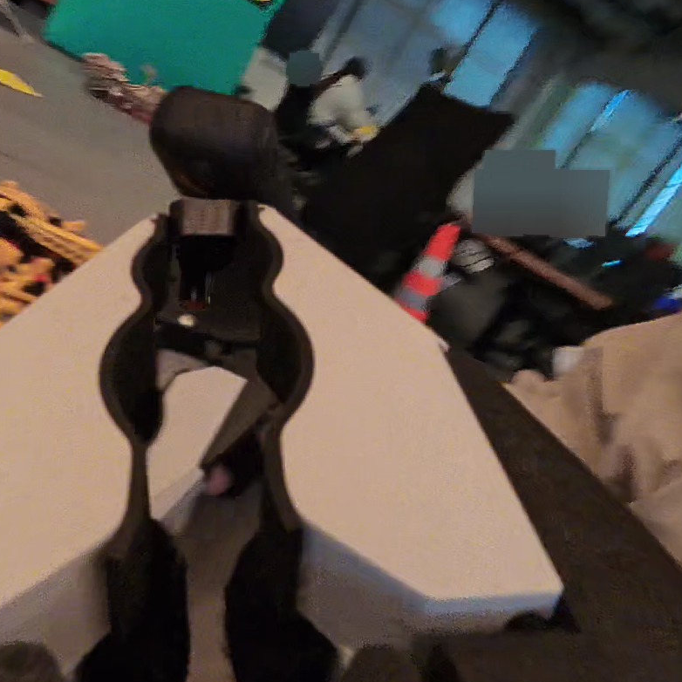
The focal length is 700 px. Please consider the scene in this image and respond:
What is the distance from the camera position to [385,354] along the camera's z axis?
98 millimetres

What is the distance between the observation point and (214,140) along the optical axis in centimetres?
22.9

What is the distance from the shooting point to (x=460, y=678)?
0.216ft

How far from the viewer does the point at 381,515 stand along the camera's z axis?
0.08 meters

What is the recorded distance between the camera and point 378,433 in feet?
0.28

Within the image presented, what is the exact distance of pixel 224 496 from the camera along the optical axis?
34.2 centimetres

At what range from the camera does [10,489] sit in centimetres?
7.2

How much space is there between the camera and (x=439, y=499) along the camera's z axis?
7.9 cm
